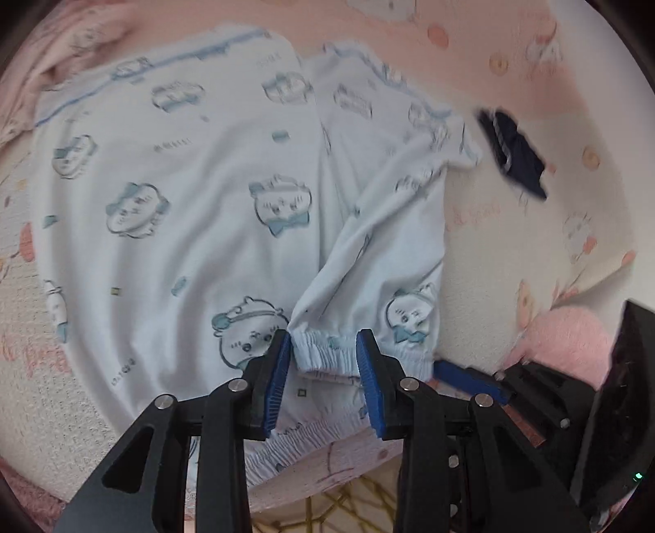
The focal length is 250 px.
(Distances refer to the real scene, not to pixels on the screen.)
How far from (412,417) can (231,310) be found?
98mm

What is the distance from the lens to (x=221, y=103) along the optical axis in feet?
0.454

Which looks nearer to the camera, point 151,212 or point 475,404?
point 475,404

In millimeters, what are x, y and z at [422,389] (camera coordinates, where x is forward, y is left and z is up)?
(76, -34, -40)

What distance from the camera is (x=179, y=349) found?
0.108 metres

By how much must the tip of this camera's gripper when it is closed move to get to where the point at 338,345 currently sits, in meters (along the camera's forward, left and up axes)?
(0.002, -0.008, -0.004)

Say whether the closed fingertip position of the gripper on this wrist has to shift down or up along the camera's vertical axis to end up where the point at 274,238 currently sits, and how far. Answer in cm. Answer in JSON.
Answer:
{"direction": "up", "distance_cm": 5.4}

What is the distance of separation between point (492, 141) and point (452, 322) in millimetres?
292

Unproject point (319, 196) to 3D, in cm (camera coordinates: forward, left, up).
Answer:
(15.2, 0.4, 4.8)

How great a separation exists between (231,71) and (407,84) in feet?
0.649

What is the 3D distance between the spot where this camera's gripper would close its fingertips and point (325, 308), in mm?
17

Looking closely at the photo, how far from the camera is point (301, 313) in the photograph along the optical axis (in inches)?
4.97

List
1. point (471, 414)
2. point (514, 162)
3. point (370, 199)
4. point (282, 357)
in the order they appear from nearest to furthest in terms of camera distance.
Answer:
point (471, 414) < point (282, 357) < point (370, 199) < point (514, 162)

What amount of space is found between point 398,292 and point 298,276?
0.196 feet

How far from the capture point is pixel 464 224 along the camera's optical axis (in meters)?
0.204

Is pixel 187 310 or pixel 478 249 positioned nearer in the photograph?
pixel 187 310

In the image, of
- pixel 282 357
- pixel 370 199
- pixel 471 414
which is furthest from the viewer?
pixel 370 199

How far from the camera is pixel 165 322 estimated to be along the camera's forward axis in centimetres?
10.9

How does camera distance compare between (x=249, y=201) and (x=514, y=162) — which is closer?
(x=249, y=201)

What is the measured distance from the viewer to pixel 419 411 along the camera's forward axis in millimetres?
65

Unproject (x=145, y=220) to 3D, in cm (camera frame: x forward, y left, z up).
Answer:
(11.2, 10.0, 2.9)

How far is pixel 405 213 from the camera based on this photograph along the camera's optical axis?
15.8cm

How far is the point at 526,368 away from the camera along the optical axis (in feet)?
0.429

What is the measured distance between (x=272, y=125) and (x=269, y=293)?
11.4 centimetres

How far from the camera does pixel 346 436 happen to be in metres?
0.131

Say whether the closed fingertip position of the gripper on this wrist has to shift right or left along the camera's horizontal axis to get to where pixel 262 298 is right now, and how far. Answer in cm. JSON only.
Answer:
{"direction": "left", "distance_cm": 3.2}

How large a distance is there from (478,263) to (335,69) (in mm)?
229
